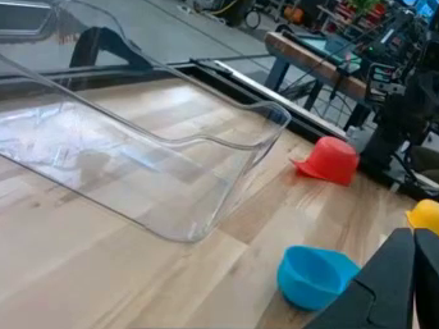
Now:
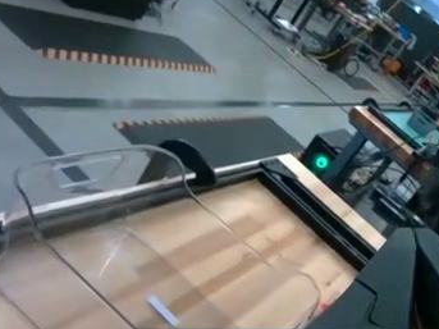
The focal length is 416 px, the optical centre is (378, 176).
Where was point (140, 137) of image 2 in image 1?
hidden
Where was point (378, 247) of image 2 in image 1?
[326, 127]
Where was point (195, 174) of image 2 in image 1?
[127, 62]
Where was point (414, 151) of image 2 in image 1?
[337, 67]
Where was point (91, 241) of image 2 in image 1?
[39, 104]
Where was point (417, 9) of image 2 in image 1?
out of view
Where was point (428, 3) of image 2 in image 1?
out of view
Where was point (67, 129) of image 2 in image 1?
out of view
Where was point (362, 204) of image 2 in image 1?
hidden
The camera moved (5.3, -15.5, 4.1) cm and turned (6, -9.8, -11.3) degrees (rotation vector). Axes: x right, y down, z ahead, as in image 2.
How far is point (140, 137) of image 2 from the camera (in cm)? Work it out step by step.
Match in image 1: hidden, so can't triangulate
Estimated depth ≈ 216.4 cm
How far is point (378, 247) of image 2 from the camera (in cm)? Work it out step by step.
Match in image 1: (326, 127)
Lens distortion: small
With the camera's turn undone = (326, 127) rotated by (-6, 9.8, 11.3) degrees = (403, 169)
Parallax in y = 169 − 247 = -78 px
Pixels from centre = 169 − 176 = -7 px
Depth = (focal length × move down − pixels from centre × move ahead) / parallax = (416 × (-15.5) − (-7) × 4.1) / (-78) = (-6448 − (-28.7)) / (-78) = -6419.3 / (-78) = 82.3 cm
